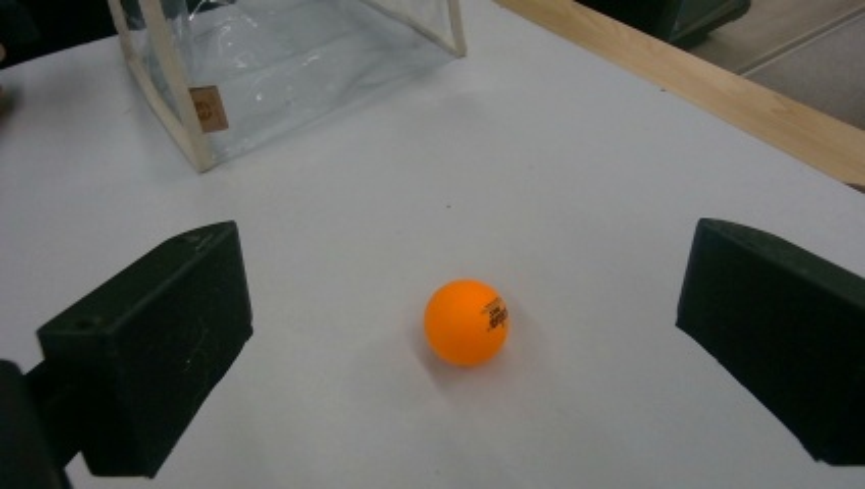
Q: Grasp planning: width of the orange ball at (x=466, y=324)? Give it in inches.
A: About 1.5 in
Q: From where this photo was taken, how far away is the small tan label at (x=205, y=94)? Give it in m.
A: About 0.291 m
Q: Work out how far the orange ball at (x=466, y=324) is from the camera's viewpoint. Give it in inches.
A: About 7.6 in
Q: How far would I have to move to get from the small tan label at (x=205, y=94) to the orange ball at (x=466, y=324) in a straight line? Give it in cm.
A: About 23.3 cm
